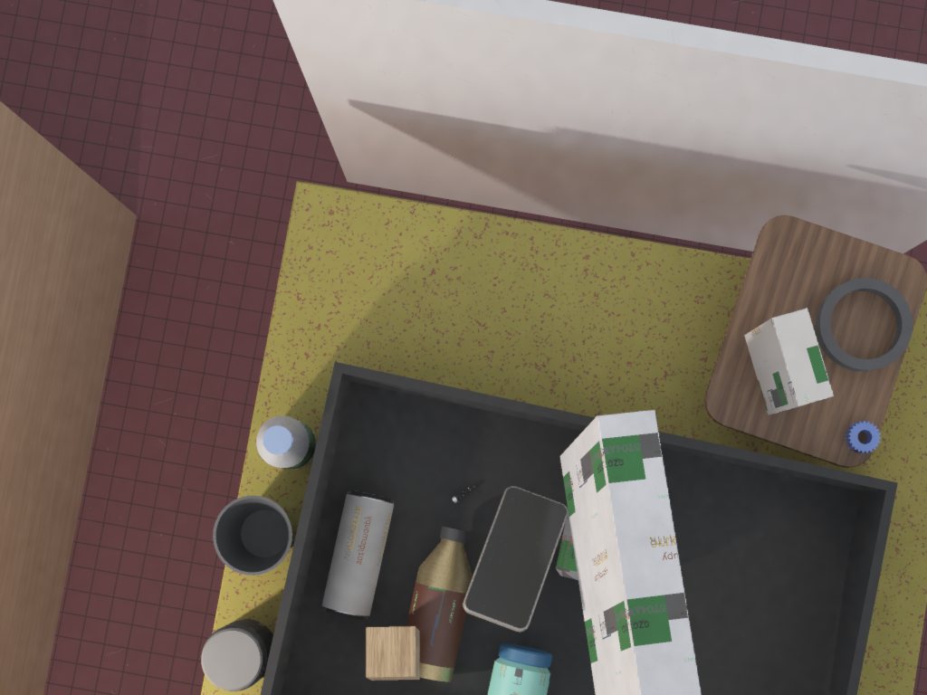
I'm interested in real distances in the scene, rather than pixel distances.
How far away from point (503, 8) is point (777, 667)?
79.7cm

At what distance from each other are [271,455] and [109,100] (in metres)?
0.974

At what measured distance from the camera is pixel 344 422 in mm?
1901

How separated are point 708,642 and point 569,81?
0.631 m

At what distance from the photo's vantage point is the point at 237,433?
8.251 feet

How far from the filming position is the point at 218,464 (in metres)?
2.511

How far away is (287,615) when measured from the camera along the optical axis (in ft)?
5.796

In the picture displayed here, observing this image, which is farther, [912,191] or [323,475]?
[912,191]

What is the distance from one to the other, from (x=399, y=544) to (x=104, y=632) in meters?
0.779

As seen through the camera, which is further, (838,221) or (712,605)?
(838,221)

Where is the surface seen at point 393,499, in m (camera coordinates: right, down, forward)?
(-0.078, 0.168, 1.893)

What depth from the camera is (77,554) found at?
8.205 ft

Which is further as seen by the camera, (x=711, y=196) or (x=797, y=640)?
(x=711, y=196)

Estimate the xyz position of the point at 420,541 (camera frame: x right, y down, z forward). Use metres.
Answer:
(-0.048, 0.215, 1.889)

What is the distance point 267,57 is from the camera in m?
2.566

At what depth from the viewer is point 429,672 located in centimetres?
181.7

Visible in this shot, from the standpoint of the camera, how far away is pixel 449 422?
6.235ft
